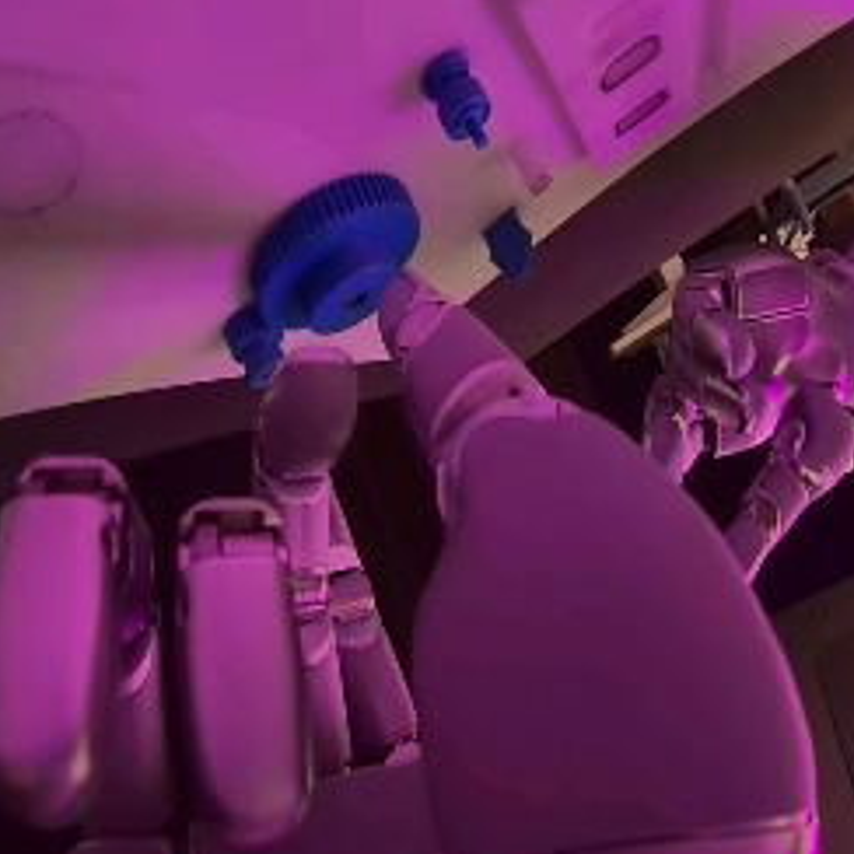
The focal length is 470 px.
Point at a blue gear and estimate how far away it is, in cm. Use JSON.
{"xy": [334, 257], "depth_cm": 13.6}
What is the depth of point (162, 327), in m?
0.136
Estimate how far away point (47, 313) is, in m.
0.096
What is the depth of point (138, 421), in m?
0.204
